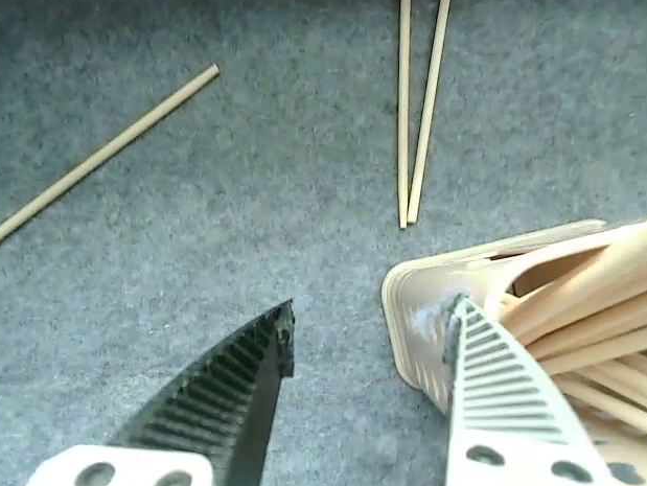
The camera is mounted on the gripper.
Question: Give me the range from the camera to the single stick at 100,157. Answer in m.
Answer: ~0.271 meters

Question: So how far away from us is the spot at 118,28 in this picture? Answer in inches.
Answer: ~10.8 inches

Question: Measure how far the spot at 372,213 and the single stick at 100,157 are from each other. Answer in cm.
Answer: ~16.0 centimeters

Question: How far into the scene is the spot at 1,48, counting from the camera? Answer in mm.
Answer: ~271 millimeters

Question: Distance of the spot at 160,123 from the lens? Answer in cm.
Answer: ~27.3 centimeters

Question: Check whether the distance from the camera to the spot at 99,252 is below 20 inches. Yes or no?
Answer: yes

